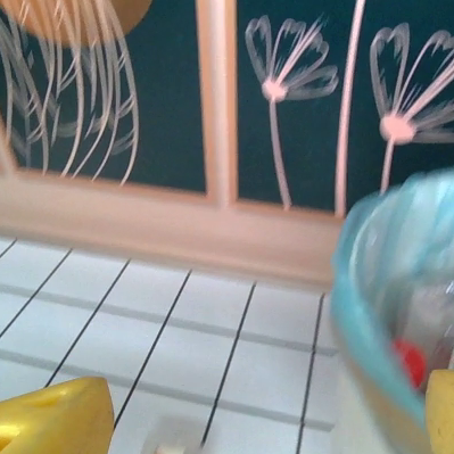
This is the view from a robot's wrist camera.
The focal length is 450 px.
Give the along-axis distance from the fingertip plane to the red cap at (x=407, y=352). Roughly is fine. Spell it out.
Answer:
Fifteen centimetres
Which side of the fingers is the red cap at (x=407, y=352) on, and how far over? Roughly is fine. Spell it out.
Answer:
Right: nine centimetres
